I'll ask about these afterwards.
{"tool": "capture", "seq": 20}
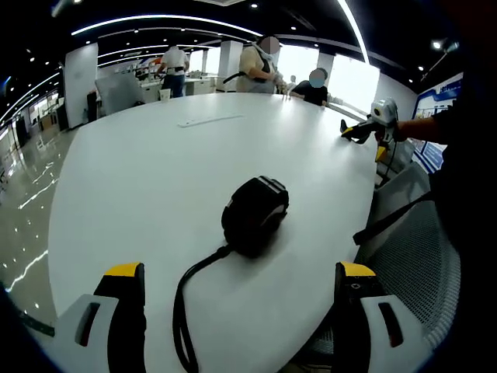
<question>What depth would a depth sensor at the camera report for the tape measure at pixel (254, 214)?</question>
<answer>16.3 centimetres.</answer>
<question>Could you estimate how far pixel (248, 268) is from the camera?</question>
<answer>19.6 centimetres.</answer>
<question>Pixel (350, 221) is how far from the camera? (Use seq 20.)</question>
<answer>27.7 centimetres.</answer>
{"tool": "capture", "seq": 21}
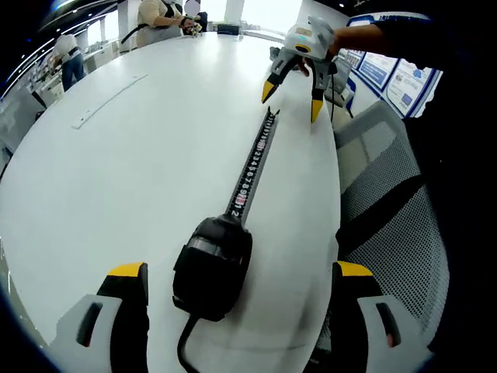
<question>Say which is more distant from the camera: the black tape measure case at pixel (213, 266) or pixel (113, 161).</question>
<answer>Pixel (113, 161).</answer>
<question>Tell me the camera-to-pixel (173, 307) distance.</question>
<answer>13.1 centimetres.</answer>
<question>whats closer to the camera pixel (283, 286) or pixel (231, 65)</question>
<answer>Pixel (283, 286).</answer>
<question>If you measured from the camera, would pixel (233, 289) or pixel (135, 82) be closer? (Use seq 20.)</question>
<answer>Pixel (233, 289).</answer>
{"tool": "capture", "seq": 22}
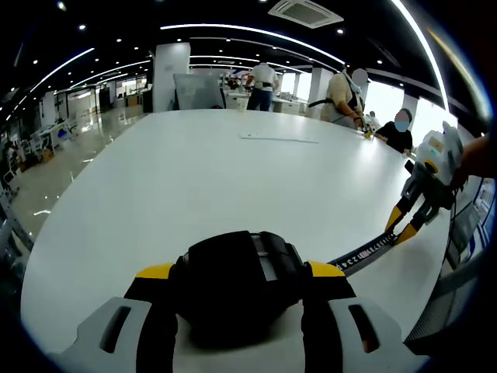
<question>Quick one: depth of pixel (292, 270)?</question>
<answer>7.3 centimetres.</answer>
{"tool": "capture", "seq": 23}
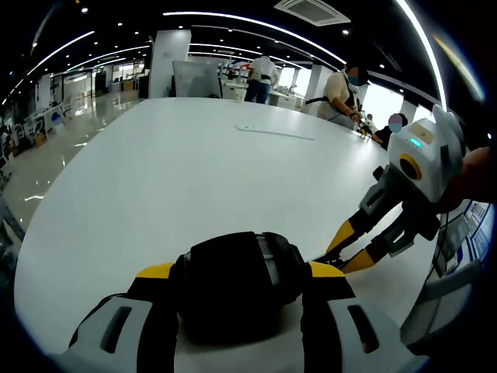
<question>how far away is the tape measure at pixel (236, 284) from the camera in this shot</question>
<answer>6.9 centimetres.</answer>
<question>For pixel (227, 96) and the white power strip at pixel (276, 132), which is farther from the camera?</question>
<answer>Pixel (227, 96).</answer>
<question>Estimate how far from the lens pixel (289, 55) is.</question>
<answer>447.4 centimetres.</answer>
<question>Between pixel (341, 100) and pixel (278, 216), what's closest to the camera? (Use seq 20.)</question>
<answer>Pixel (278, 216).</answer>
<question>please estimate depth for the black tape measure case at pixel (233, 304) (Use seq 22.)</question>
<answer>6.4 centimetres.</answer>
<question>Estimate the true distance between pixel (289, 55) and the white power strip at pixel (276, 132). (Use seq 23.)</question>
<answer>638.4 centimetres.</answer>
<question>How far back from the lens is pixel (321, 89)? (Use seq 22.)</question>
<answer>466.3 centimetres.</answer>
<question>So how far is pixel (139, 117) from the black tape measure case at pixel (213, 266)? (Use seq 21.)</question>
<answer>33.1 centimetres.</answer>
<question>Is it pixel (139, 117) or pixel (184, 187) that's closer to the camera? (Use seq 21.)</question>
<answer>Pixel (184, 187).</answer>
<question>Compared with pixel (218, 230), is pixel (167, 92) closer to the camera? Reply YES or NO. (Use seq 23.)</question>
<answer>NO.</answer>
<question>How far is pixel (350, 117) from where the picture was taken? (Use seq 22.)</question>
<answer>116.1 centimetres.</answer>
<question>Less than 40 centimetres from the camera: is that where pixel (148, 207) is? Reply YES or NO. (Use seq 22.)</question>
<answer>YES.</answer>
